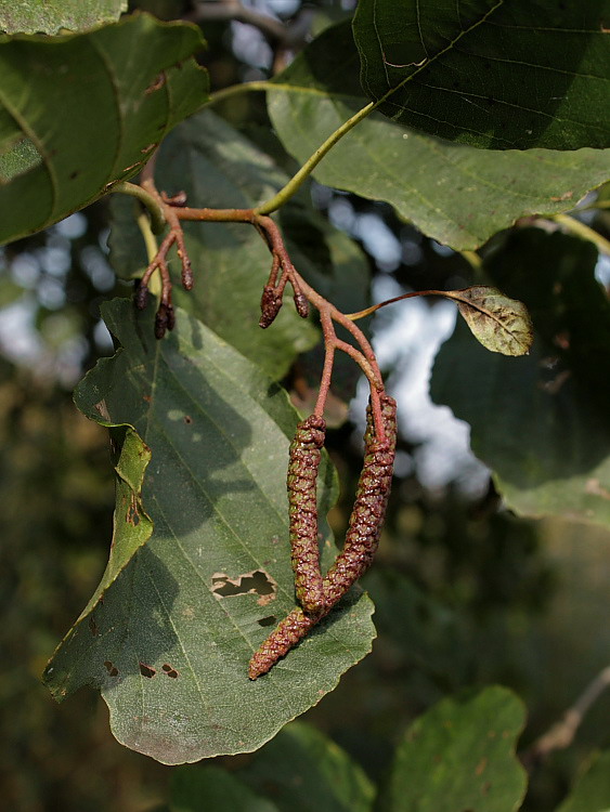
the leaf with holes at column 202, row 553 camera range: 16.3 cm
